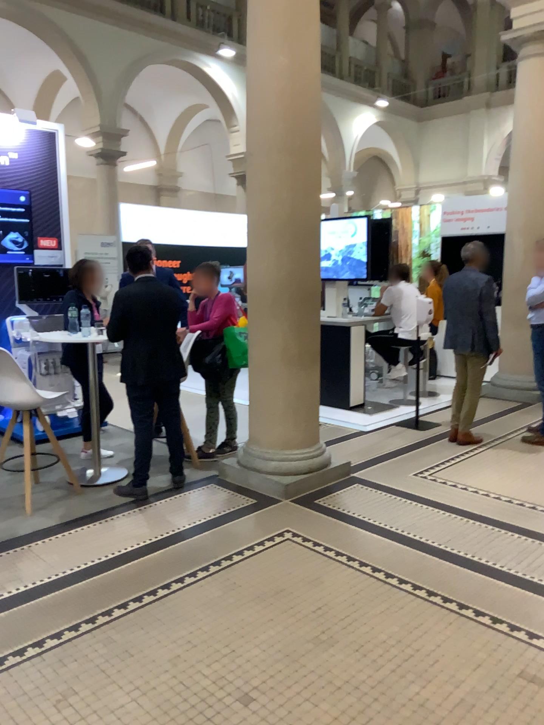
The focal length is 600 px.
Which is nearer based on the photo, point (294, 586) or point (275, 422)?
point (294, 586)

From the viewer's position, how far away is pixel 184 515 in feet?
12.4

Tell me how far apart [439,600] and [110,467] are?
273 centimetres

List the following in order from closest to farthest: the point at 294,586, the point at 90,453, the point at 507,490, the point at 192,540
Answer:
the point at 294,586, the point at 192,540, the point at 507,490, the point at 90,453

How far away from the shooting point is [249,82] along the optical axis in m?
3.98

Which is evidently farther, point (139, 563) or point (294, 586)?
point (139, 563)

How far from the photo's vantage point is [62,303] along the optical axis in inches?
186

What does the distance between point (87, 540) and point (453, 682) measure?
6.91 ft

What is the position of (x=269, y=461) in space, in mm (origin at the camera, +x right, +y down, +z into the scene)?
(-29, 732, 4336)

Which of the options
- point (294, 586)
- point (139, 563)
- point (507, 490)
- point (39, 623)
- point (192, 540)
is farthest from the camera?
point (507, 490)

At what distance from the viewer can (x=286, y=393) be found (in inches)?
165

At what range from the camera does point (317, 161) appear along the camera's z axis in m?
4.07

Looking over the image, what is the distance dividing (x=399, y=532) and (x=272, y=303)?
1.69 metres

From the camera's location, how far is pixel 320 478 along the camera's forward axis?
4375mm

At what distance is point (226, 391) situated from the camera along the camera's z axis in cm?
486

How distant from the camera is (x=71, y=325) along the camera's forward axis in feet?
15.0

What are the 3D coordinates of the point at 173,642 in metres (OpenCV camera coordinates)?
(-0.42, 1.17, 2.49)

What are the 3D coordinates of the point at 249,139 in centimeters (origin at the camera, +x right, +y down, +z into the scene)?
(-16, -149, 404)

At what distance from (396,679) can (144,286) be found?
107 inches

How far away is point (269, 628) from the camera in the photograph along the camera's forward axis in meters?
2.59

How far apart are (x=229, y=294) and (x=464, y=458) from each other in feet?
7.61

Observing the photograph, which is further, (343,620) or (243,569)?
(243,569)

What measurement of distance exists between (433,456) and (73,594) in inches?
121
